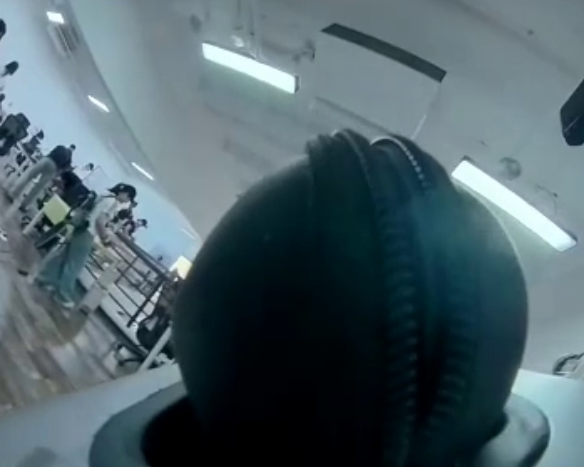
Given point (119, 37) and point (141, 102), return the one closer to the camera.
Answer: Point (119, 37)
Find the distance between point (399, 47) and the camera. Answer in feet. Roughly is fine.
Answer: 5 feet
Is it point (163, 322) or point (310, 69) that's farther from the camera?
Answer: Point (163, 322)
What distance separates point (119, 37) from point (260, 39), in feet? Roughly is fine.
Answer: 6 feet
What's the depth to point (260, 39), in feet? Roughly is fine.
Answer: 6 feet
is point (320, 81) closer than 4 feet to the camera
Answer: No
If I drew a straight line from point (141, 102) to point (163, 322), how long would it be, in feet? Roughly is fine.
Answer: 9 feet
